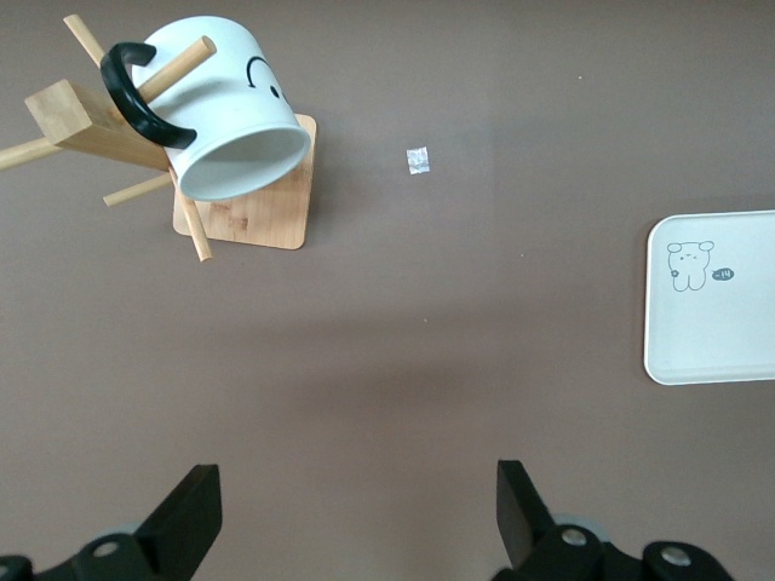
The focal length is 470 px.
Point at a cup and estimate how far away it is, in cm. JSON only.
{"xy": [227, 127], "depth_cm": 28.1}
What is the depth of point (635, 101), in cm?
56.0
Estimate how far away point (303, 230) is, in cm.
57.7
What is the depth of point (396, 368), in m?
0.61
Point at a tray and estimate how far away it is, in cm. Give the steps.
Location: (711, 260)
Endpoints: (709, 214), (709, 381)
Apparent size = 381 - 214 = 167 px
Physical size: about 21.6 cm
Depth = focal length * physical size / apparent size = 470 * 21.6 / 167 = 60.8 cm
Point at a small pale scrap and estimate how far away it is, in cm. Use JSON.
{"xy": [415, 156], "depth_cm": 56.9}
